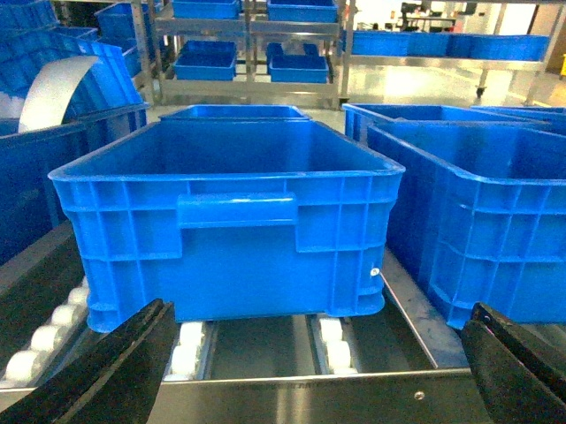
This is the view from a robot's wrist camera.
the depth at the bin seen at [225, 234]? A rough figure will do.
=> 33cm
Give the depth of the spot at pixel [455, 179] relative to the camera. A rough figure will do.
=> 34cm
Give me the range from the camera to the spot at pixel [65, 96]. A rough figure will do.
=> 60cm
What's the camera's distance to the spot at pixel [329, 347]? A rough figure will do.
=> 34cm
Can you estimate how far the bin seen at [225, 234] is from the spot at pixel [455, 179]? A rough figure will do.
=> 22cm
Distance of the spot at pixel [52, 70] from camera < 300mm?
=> no
